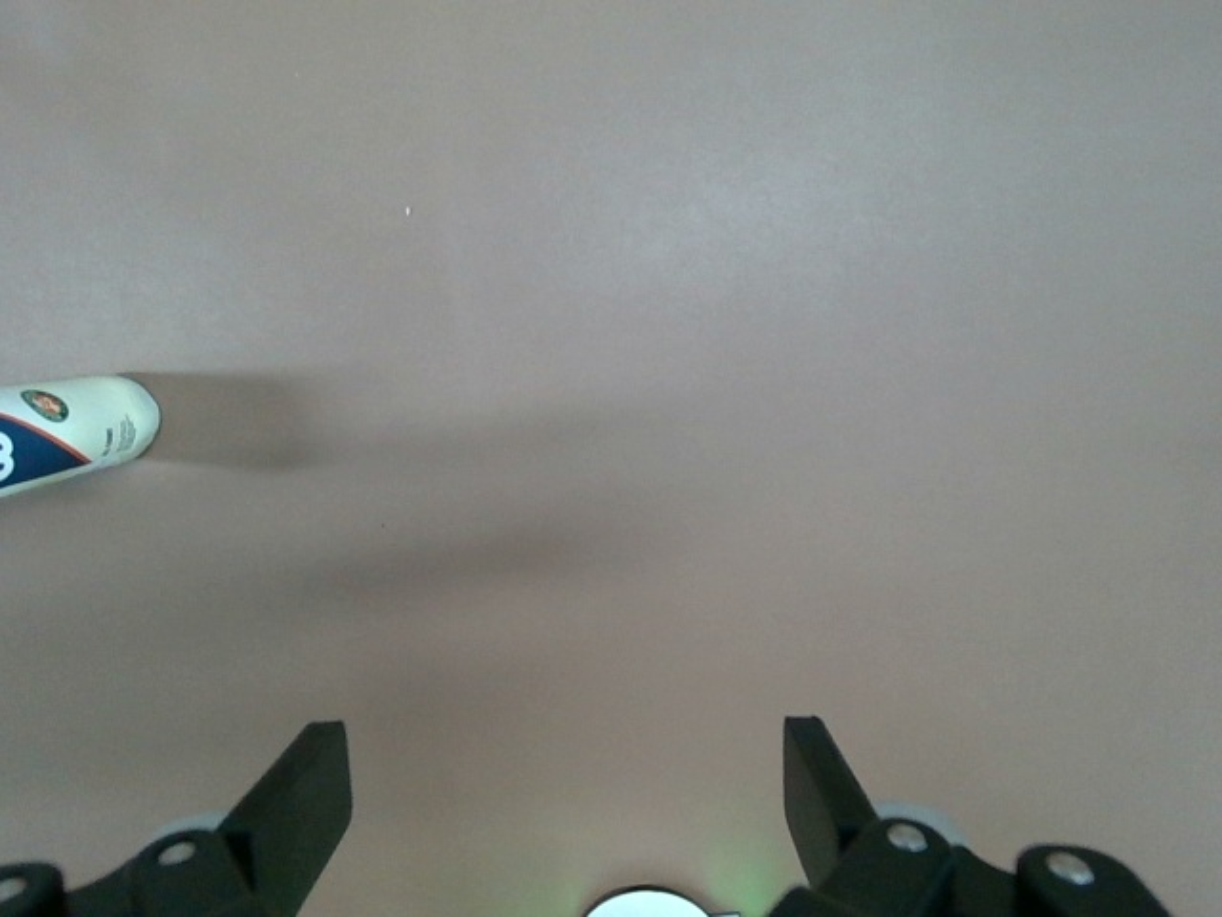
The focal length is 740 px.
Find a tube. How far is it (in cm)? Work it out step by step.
Location: (79, 438)
Edge pixels: (72, 378), (83, 471)
Span in the image = √((83 - 72)² + (471 - 378)²) = 94 px
Real span ≈ 7.1 cm
Distance from the camera = focal length × real span / span in the image = 740 × 7.1 / 94 = 55.9 cm
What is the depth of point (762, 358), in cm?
60.1
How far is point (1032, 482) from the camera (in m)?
0.62
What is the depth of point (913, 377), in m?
0.60
